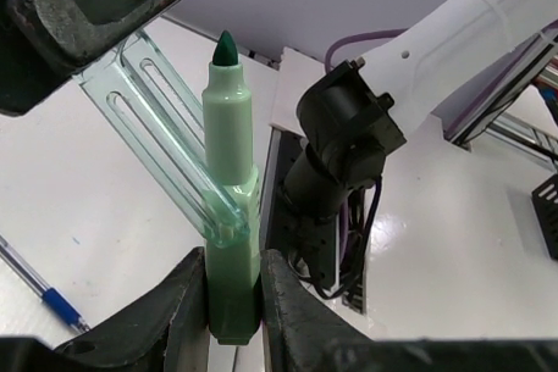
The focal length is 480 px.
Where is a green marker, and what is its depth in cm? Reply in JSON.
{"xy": [231, 266], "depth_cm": 11.5}
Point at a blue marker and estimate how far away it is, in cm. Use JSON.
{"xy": [57, 303], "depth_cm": 32.4}
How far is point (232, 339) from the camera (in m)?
0.122
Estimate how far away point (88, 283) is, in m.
0.349
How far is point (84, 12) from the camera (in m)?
0.077
